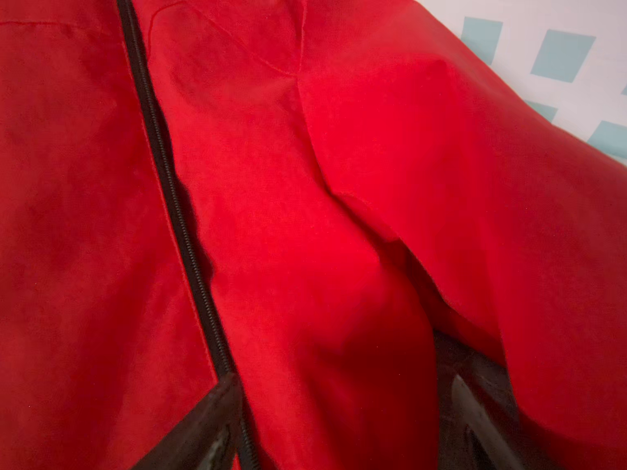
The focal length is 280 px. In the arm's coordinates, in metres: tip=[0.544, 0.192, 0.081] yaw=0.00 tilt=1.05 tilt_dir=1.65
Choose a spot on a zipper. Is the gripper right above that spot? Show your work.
Zipper: at (133, 36)
Spot straight below the gripper: (356, 402)
Gap right in the picture ≈ -0.121 m
Gap up in the picture ≈ 0.168 m
Picture right, in the arm's axes = (cos(yaw), sin(yaw)) = (cos(0.00), sin(0.00)) = (1.000, 0.000)
Picture up, in the arm's axes = (-sin(yaw), cos(yaw)) = (0.000, 1.000)
Move = gap right * picture right + gap up * picture up = -0.121 * (1.000, 0.000) + 0.168 * (0.000, 1.000) = (-0.121, 0.168) m
Target = tip + move = (0.544, 0.192) + (-0.121, 0.168) = (0.423, 0.360) m
Distance to move = sqrt((-0.121)^2 + 0.168^2) = 0.207 m
Lined up (within 0.02 m)? 0.207 >= 0.02, so no
